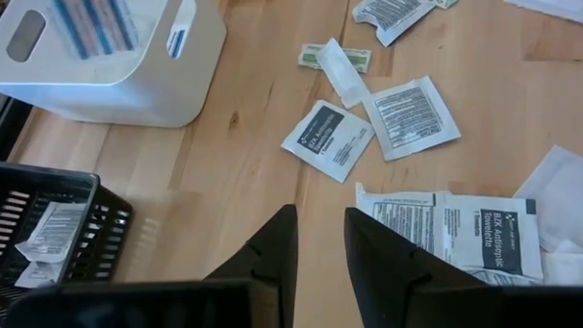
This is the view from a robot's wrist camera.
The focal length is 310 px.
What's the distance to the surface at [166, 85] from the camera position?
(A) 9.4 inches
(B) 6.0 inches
(A)
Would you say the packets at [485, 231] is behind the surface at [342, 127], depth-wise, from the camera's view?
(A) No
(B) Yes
(A)
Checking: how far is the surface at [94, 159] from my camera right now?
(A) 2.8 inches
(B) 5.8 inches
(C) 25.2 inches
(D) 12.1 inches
(D)
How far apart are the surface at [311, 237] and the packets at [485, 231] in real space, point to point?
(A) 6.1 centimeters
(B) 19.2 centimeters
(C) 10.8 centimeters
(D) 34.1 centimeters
(C)
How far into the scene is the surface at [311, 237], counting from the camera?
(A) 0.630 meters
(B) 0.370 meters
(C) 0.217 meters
(C)
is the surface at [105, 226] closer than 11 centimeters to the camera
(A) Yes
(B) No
(B)
